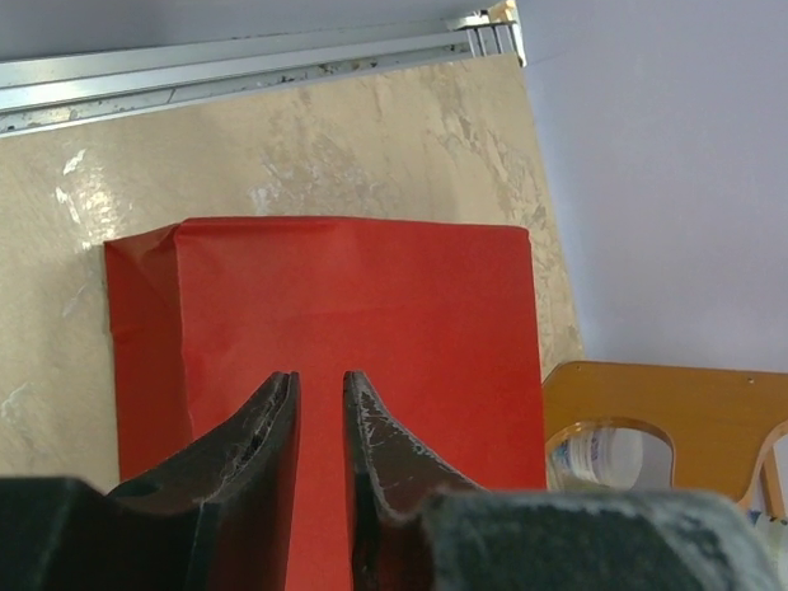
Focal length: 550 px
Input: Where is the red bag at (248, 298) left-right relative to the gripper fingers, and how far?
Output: 3.1 cm to the left or so.
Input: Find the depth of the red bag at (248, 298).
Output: Somewhere near 21.1 cm.
